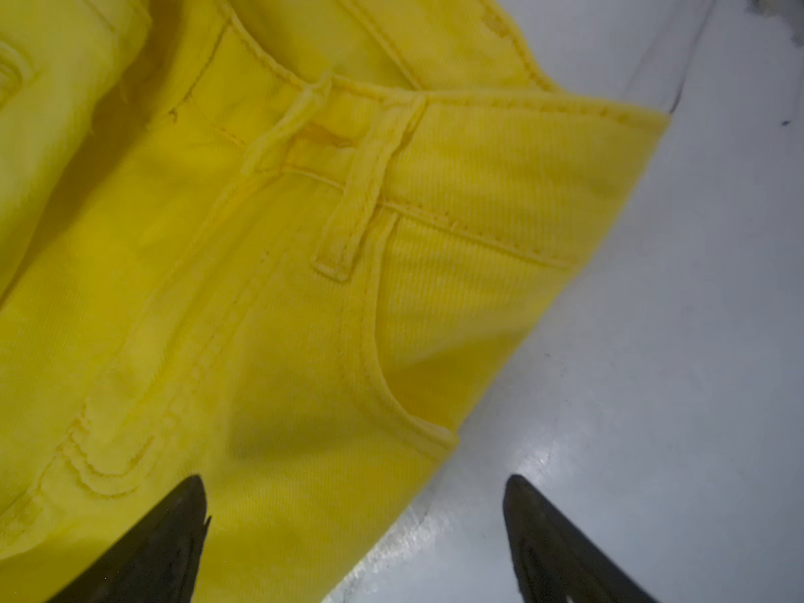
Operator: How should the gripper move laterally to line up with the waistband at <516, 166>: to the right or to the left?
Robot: Right.
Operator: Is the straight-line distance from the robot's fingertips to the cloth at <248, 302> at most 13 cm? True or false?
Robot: True.
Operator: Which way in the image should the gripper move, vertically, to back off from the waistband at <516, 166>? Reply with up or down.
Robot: Down.
